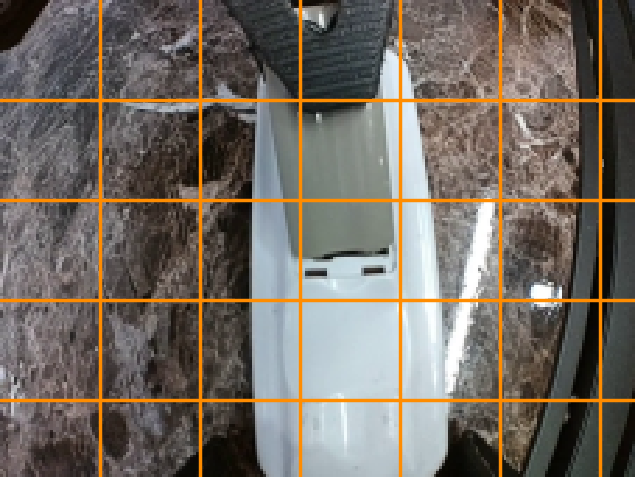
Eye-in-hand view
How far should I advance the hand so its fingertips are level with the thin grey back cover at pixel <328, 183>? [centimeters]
1.2 cm along the approach axis.
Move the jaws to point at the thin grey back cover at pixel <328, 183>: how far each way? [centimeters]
Adjust 0.4 cm to the left and 7.1 cm up.
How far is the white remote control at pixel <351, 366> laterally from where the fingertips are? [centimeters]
Close to 0.1 cm to the right.
